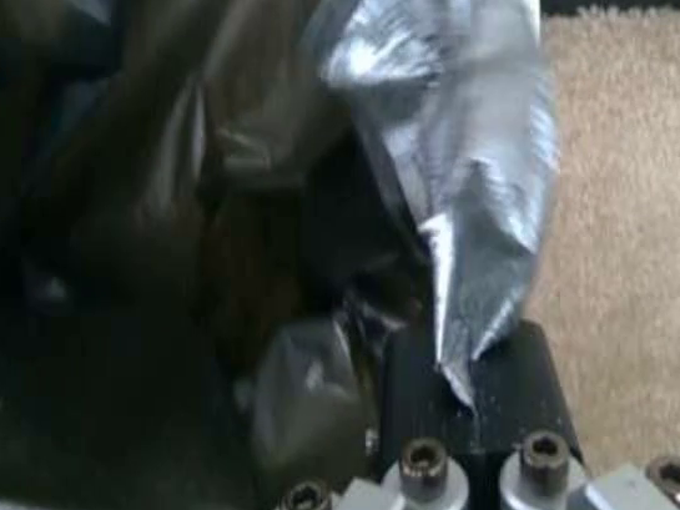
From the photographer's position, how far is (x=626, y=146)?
1.630 feet

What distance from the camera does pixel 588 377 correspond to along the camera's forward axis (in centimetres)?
41.6

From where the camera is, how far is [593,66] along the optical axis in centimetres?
54.7

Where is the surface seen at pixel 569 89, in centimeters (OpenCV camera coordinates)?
(21.5, -11.6, 54.6)

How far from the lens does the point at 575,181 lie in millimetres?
493

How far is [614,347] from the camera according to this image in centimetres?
42.0

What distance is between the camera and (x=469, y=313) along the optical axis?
111 millimetres

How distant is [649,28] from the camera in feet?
1.821

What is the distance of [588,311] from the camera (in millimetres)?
438

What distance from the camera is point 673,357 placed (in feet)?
1.332
